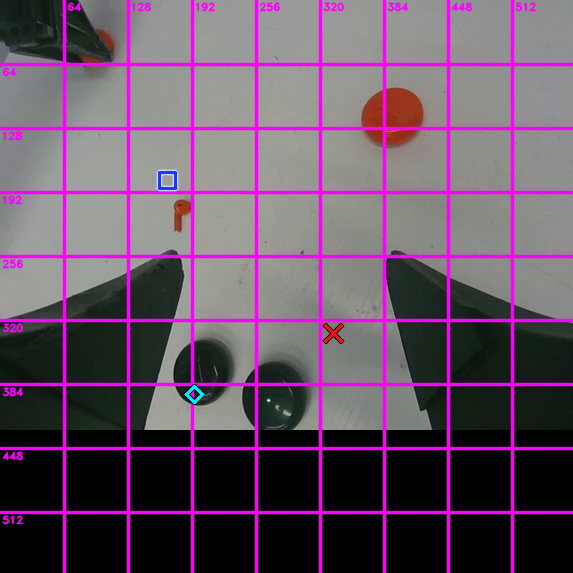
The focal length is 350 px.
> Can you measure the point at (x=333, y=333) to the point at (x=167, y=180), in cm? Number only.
22.7
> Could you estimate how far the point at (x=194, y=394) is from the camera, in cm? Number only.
26.9
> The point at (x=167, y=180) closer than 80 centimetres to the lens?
Yes
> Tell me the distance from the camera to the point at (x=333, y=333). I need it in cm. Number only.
26.5
